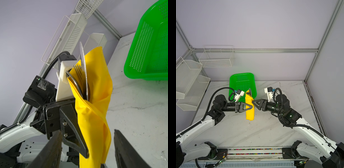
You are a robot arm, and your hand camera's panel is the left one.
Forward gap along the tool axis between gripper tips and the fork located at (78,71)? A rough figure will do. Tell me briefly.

Roughly 0.06 m ahead of the tips.

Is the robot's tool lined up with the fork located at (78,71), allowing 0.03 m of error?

No

